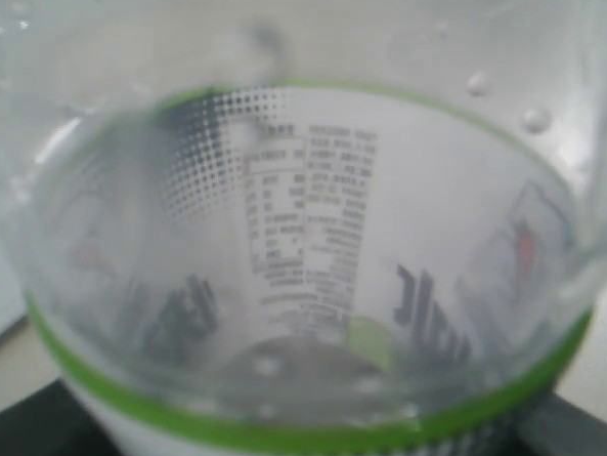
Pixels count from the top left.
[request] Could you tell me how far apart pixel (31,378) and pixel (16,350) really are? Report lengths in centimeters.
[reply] 1.9 centimeters.
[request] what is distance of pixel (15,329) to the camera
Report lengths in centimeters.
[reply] 24.3 centimeters.
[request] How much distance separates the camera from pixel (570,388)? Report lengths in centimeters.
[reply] 21.1 centimeters.
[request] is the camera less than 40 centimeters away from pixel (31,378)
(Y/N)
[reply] Y.
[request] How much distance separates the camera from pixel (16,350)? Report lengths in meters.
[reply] 0.235 meters.
